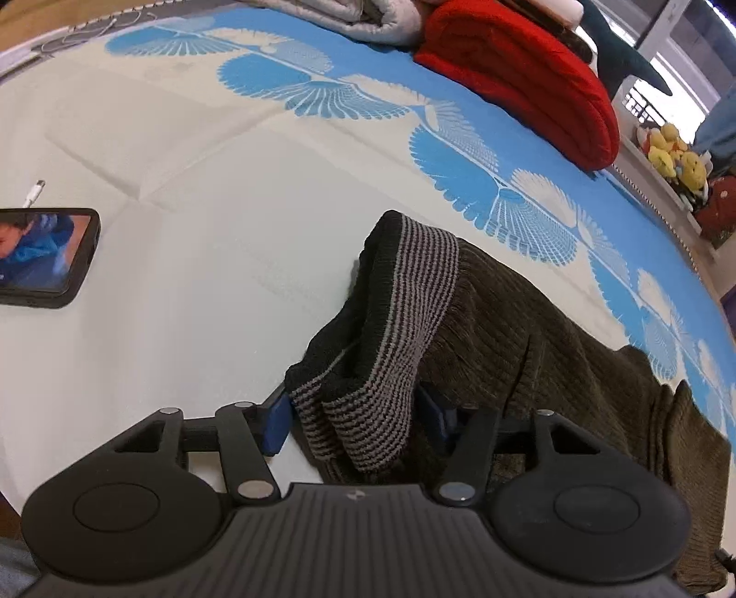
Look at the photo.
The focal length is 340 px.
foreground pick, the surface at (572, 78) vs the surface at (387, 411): The surface at (387, 411).
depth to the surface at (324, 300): 0.215m.
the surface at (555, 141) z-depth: 0.696m.
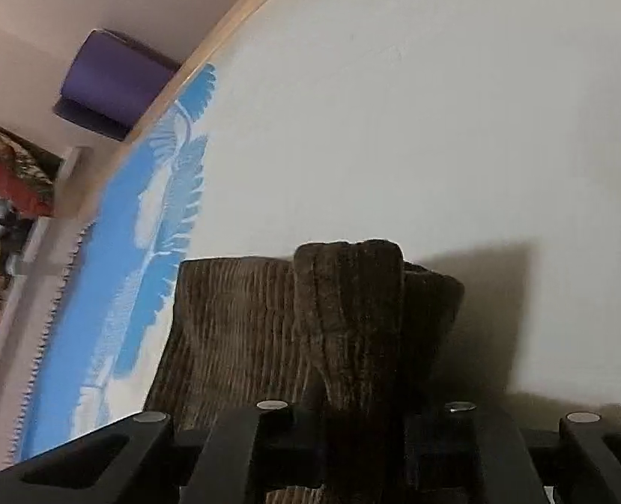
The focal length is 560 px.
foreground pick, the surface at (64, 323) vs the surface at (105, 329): The surface at (105, 329).
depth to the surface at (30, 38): 1.365m.
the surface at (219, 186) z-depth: 0.434m.
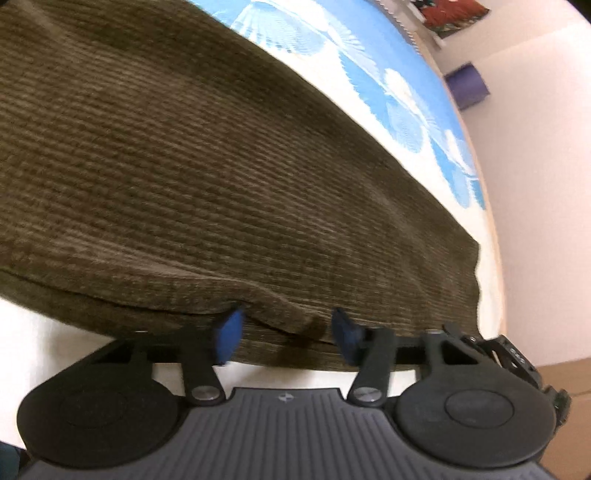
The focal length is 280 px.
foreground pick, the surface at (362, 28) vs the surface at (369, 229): The surface at (369, 229).
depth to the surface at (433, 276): 0.353m.
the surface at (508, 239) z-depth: 0.907m.
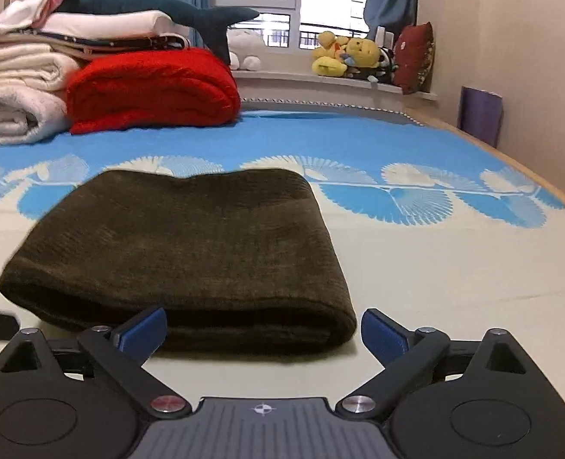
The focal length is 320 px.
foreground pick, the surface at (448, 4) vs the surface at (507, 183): The surface at (507, 183).
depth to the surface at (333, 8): 1.987m.
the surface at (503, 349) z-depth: 0.076m.
